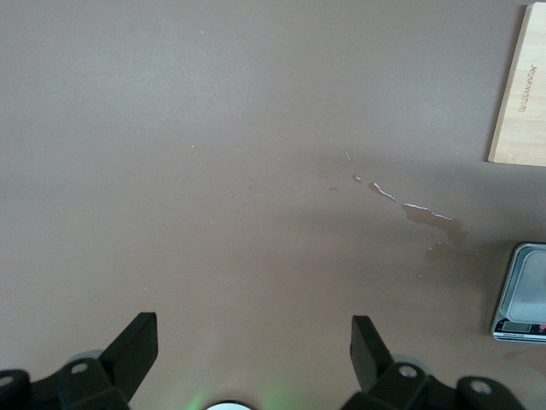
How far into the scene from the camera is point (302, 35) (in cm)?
51.5

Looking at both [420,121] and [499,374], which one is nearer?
[420,121]

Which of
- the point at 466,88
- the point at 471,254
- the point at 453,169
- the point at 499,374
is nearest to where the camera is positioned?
the point at 466,88

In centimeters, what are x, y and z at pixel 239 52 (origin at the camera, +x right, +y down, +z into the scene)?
(-5.8, -24.7, 52.1)

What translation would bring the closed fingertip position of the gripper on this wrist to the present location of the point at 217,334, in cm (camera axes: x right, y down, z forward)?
(-10.6, 18.8, 49.2)

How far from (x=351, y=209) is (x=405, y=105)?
0.196 m

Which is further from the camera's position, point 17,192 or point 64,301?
point 64,301

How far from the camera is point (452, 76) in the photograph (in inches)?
20.96

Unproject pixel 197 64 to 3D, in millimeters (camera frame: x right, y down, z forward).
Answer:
(-125, -230, 525)

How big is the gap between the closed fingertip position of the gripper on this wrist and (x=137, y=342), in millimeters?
56

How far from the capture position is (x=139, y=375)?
132 mm

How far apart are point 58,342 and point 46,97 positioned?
46.9 centimetres

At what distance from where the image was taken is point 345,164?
57.0cm

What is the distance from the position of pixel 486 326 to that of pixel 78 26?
906 mm

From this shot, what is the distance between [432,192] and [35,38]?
70.0 cm

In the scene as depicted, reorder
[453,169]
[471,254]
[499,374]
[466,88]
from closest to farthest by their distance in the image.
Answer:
[466,88] → [453,169] → [471,254] → [499,374]

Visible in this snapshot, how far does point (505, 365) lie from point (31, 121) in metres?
1.008

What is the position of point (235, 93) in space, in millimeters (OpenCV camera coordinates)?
(-66, -188, 538)

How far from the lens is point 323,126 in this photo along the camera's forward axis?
553 millimetres

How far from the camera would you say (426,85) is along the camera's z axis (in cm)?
53.6

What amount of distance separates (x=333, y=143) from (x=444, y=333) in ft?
1.461

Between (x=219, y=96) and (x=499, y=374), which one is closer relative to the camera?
(x=219, y=96)

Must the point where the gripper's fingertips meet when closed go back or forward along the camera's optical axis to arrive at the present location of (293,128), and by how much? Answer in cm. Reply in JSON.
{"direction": "forward", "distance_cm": 38.9}

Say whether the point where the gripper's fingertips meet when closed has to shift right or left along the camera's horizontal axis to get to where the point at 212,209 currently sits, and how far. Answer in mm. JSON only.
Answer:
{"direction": "left", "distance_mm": 103}

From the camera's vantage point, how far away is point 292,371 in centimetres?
68.0

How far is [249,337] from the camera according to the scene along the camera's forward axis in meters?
0.659

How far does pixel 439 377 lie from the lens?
688 millimetres
